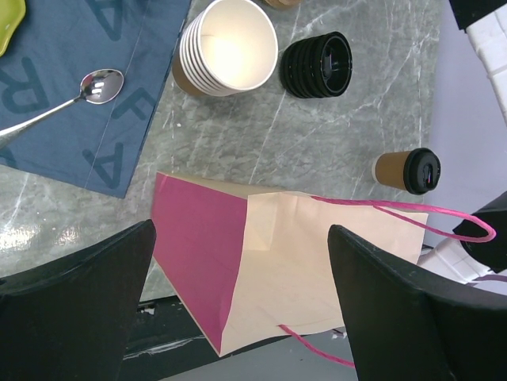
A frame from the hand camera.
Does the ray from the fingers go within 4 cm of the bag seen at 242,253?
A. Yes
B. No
B
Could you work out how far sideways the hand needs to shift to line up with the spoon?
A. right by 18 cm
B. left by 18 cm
B
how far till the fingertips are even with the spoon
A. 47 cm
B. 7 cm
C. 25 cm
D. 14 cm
C
